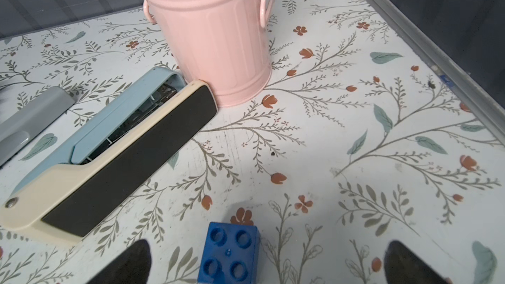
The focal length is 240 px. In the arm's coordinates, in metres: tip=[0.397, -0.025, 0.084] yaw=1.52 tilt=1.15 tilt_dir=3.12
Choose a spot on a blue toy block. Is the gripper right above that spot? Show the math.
Blue toy block: pixel (229, 261)
Spot straight below the gripper: (277, 280)
Error right in the image ≈ -0.027 m
Error up in the image ≈ 0.007 m
Image right, in the arm's axes = (cos(yaw), sin(yaw)) = (cos(1.52), sin(1.52)) = (0.051, 0.999)
Image up, in the arm's axes = (-sin(yaw), cos(yaw)) = (-0.999, 0.051)
Move = error right · image right + error up · image up = -0.027 · (0.051, 0.999) + 0.007 · (-0.999, 0.051) = (-0.008, -0.027) m
Target = tip + move = (0.397, -0.025) + (-0.008, -0.027) = (0.389, -0.052) m
Length of the move = √((-0.008)² + (-0.027)²) = 0.028 m
Lined up (within 0.02 m)? 0.028 ≥ 0.02, so no
